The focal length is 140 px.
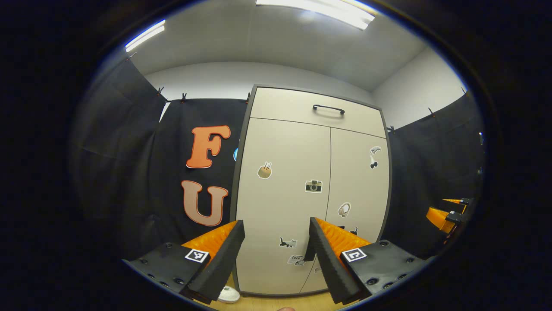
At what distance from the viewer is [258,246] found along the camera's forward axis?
0.316 metres

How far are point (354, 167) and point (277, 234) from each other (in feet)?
1.043

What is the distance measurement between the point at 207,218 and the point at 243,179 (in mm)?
622

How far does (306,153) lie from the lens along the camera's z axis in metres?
0.382

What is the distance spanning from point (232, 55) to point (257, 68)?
0.509 meters

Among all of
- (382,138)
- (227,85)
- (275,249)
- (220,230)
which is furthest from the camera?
(227,85)

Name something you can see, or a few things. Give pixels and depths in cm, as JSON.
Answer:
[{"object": "beige double-door shoe cabinet", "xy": [311, 142], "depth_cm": 39.1}, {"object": "black handle", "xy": [328, 107], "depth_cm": 42.0}]

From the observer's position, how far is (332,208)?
0.343 m

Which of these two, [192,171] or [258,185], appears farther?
[192,171]

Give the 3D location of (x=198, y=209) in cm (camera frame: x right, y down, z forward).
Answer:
(-49.2, 38.0, 71.7)

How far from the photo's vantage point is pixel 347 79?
1.743 m

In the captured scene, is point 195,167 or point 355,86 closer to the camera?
point 195,167

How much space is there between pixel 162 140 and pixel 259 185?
85.9cm

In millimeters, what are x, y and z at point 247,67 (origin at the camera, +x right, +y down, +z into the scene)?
(-410, -1474, 1568)

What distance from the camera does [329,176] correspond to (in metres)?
0.367

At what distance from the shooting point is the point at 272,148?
1.258 ft

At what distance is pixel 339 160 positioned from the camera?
379 mm

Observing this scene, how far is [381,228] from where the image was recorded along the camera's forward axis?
31.8 cm
